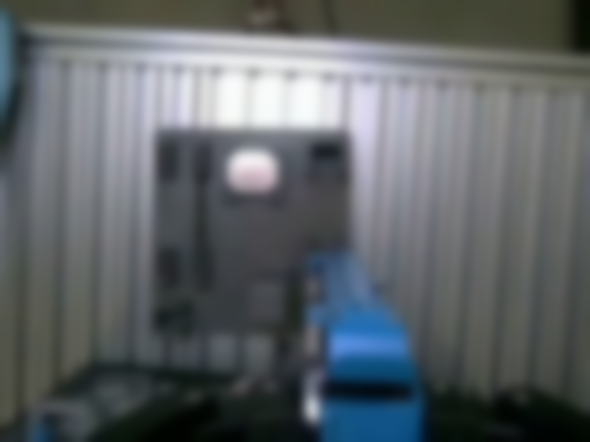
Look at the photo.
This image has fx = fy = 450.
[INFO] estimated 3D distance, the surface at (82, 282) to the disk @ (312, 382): 45 centimetres
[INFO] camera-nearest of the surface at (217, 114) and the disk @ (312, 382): The disk @ (312, 382)
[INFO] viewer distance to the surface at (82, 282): 49 centimetres
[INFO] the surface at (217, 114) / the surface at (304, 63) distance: 11 centimetres
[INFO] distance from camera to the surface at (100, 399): 43 centimetres
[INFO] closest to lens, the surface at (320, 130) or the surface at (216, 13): The surface at (320, 130)
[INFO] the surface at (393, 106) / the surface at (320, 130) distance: 8 centimetres
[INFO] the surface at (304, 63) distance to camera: 47 centimetres
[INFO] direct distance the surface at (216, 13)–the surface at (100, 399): 111 centimetres
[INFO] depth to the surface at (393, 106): 47 centimetres
